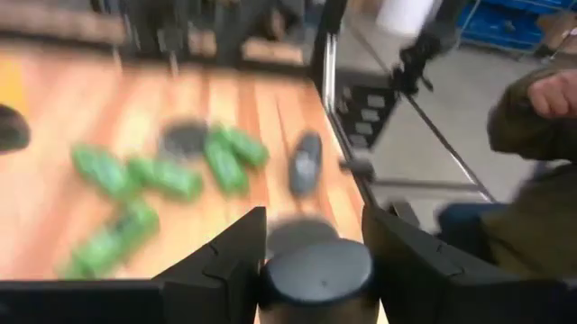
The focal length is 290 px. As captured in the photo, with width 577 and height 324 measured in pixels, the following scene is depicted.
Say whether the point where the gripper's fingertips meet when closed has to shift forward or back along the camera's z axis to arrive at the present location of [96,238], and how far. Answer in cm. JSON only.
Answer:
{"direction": "forward", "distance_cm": 17.2}

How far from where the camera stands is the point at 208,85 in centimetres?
58.9

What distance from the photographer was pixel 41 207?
12.58 inches

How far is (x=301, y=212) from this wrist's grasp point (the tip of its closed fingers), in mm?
290

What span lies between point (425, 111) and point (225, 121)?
108.56 inches

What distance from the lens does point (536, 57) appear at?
4474 millimetres

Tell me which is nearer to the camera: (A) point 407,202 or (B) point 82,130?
(A) point 407,202

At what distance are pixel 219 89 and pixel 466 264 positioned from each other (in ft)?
1.91

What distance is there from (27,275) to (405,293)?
342 millimetres

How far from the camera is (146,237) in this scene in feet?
1.05

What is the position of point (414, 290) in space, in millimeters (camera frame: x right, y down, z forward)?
(30, 31, 71)

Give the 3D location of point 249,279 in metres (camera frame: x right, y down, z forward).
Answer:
(-0.011, 0.031, 0.079)

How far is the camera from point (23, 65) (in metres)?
0.50

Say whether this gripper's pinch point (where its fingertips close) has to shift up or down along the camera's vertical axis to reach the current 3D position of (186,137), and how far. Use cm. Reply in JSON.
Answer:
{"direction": "up", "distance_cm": 6.1}

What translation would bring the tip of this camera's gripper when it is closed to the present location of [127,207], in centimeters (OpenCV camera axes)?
(-18.6, 2.7, 20.4)

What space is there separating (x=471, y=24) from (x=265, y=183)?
499.5 centimetres

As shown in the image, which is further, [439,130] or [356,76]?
[439,130]

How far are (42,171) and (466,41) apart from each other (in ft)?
19.37

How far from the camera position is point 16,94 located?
415 mm

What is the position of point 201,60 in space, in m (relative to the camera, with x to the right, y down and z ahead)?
(-0.193, -0.227, 0.633)

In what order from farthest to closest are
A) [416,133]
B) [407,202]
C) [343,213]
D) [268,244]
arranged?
[416,133] → [343,213] → [407,202] → [268,244]

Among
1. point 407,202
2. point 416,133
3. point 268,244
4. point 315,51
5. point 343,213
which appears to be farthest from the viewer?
point 416,133

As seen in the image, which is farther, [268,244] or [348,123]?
[348,123]

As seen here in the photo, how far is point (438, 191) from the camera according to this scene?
195.8 centimetres

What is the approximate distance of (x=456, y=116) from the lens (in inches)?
113.73

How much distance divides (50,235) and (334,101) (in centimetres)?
51.9

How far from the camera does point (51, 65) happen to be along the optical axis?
52.0 cm
